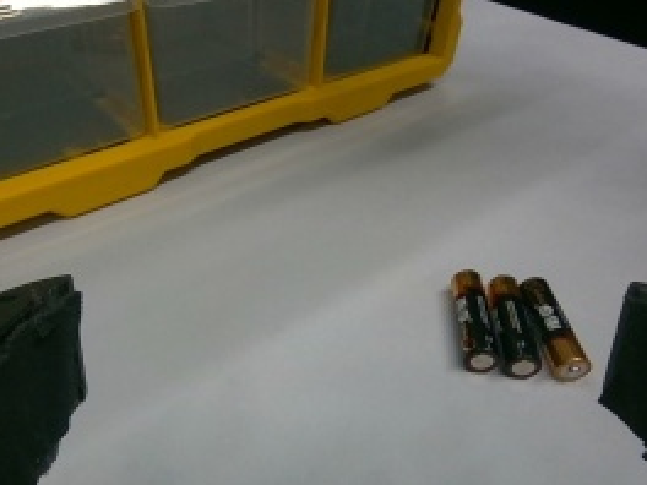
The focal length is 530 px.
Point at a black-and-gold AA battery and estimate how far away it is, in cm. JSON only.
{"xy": [562, 349], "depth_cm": 21.1}
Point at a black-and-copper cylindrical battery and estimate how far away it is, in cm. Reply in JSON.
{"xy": [520, 353], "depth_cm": 20.9}
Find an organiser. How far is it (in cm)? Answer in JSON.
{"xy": [1, 104], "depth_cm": 23.9}
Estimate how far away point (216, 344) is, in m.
0.22
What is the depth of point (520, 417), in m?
0.20
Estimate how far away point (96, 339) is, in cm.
22.0
